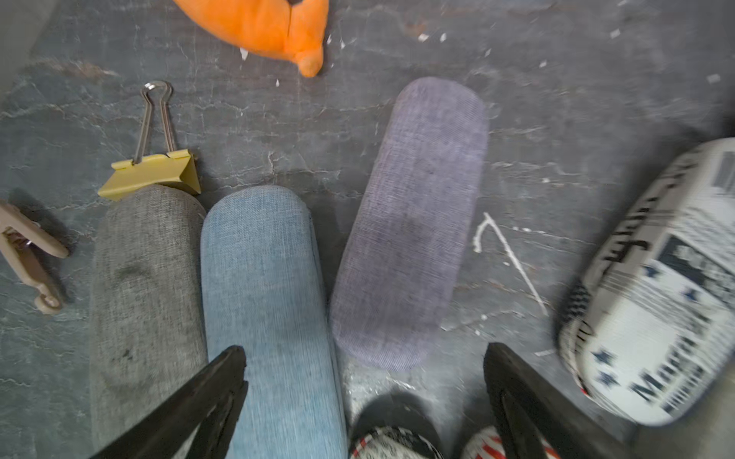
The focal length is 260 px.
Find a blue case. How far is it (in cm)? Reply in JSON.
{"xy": [266, 298], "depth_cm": 13.0}
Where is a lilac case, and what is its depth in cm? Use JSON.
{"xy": [410, 222], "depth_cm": 13.4}
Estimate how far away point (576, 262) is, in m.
0.165
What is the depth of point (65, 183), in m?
0.180
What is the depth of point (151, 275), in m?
0.137
